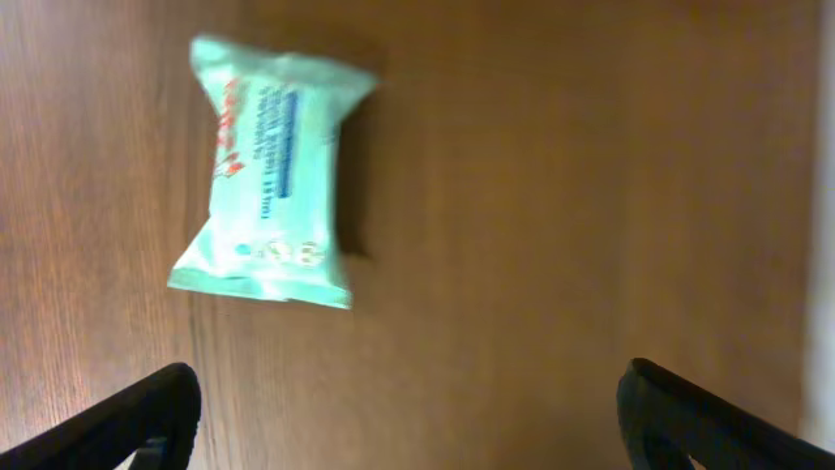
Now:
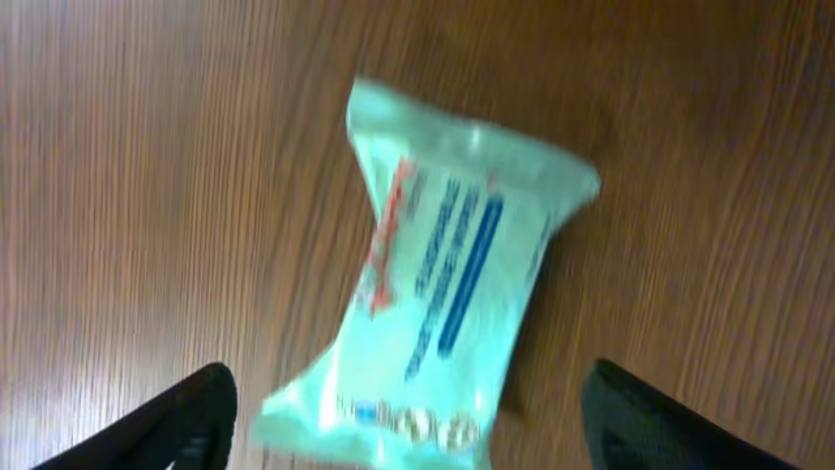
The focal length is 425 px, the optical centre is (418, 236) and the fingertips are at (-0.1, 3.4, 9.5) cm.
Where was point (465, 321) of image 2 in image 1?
[292, 171]
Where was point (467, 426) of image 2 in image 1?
[314, 243]
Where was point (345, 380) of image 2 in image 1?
[223, 230]
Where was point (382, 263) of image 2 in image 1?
[229, 142]
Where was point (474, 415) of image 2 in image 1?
[315, 235]
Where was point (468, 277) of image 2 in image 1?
[290, 143]
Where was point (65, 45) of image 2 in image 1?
out of view
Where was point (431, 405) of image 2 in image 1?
[284, 232]
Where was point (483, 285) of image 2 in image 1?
[298, 146]
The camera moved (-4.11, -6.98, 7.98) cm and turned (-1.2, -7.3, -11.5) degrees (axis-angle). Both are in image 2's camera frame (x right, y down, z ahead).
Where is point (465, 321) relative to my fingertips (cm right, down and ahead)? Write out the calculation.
In image 1: (292, 171)
Lens distortion: small
Corrected for the turn = (292, 171) rotated by (1.2, 7.3, 11.5) degrees = (364, 146)
Shift in y = 146 − 321 = -175 px
Pixels from centre = 146 − 236 = -90 px
Depth = (focal length × move down − pixels from centre × move ahead) ÷ shift = (425 × (-6.98) − (-90) × 7.98) ÷ (-175) = (-2966.5 − (-718.2)) ÷ (-175) = -2248.3 ÷ (-175) = 12.8 cm
Right of the camera = (x − centre x) × depth ÷ focal length = (465 − 418) × 12.8 ÷ 425 = 1.4 cm
Down from the camera = (y − centre y) × depth ÷ focal length = (321 − 236) × 12.8 ÷ 425 = 2.6 cm
From the fingertips = (right, down, depth) − fingertips = (1.4, 2.6, 12.8) − (-0.1, 3.4, 9.5) = (1.5, -0.8, 3.3) cm
Between the fingers? no
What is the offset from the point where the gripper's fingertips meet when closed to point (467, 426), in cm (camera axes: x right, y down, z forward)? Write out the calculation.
In image 1: (314, 243)
Lens distortion: small
Corrected for the turn = (314, 243) rotated by (1.2, 7.3, 11.5) degrees = (371, 219)
Shift in y = 219 − 426 = -207 px
Pixels from centre = 219 − 236 = -17 px
Depth = (focal length × move down − pixels from centre × move ahead) ÷ shift = (425 × (-6.98) − (-17) × 7.98) ÷ (-207) = (-2966.5 − (-135.66)) ÷ (-207) = -2830.84 ÷ (-207) = 13.7 cm
Right of the camera = (x − centre x) × depth ÷ focal length = (467 − 418) × 13.7 ÷ 425 = 1.6 cm
Down from the camera = (y − centre y) × depth ÷ focal length = (426 − 236) × 13.7 ÷ 425 = 6.1 cm
From the fingertips = (right, down, depth) − fingertips = (1.6, 6.1, 13.7) − (-0.1, 3.4, 9.5) = (1.7, 2.7, 4.2) cm
Between the fingers? no
